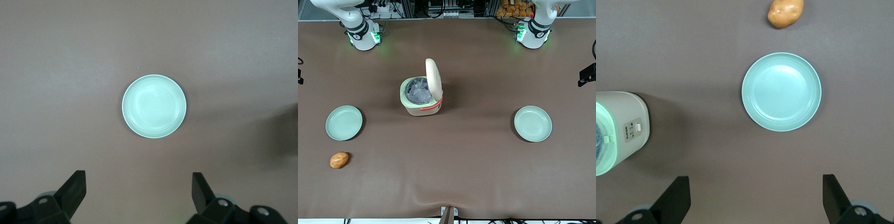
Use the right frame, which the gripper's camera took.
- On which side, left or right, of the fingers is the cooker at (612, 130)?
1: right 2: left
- 2
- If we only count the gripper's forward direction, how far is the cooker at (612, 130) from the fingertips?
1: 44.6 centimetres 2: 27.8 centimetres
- 2
